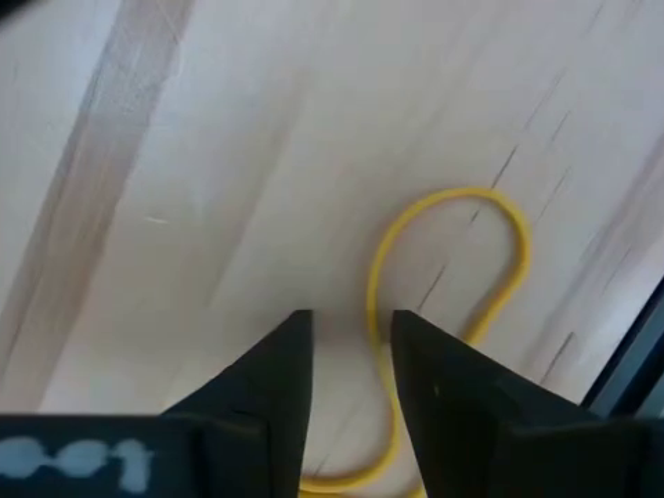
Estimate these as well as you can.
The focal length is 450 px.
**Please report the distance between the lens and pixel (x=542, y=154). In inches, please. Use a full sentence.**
The z-distance from the camera to pixel (x=542, y=154) is 4.1 inches.

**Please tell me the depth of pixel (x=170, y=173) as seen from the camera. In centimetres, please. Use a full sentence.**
The camera is separated from pixel (x=170, y=173) by 10.0 centimetres.

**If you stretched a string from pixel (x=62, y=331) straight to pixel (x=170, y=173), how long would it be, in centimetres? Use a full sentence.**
Taking depth into account, pixel (x=62, y=331) and pixel (x=170, y=173) are 4.8 centimetres apart.

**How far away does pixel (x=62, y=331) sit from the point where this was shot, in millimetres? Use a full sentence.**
The range from the camera to pixel (x=62, y=331) is 106 millimetres.

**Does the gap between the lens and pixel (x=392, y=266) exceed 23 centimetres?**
No.

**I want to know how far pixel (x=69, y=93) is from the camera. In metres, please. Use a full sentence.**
The camera sees pixel (x=69, y=93) at a depth of 0.094 metres.

